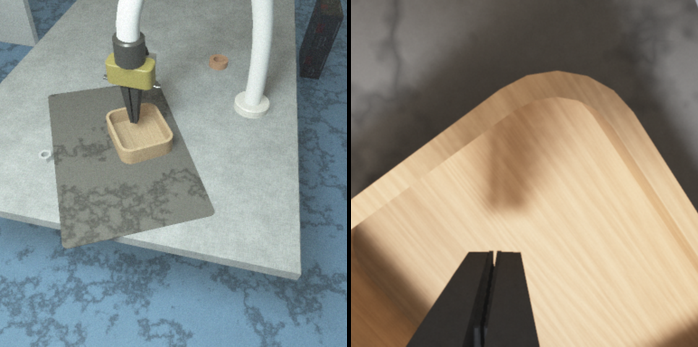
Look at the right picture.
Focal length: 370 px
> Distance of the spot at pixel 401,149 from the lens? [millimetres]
Around 142 millimetres.
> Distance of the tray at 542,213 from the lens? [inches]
Looks like 5.7 inches.
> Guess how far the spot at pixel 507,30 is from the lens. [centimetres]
About 13.0 centimetres.
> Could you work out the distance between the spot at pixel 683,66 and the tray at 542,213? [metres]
They're about 0.076 metres apart.
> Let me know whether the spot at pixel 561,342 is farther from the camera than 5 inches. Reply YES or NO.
YES
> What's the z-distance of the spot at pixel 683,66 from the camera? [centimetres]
13.2 centimetres from the camera.
